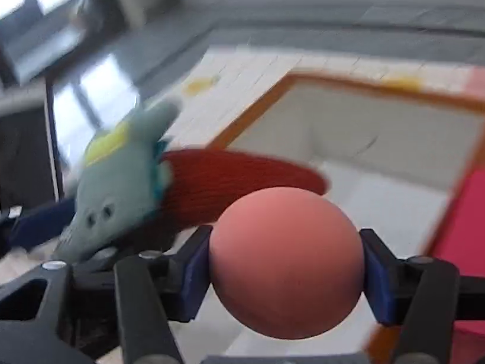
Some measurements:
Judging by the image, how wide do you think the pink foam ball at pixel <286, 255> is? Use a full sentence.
The pink foam ball at pixel <286, 255> is roughly 4.3 cm across.
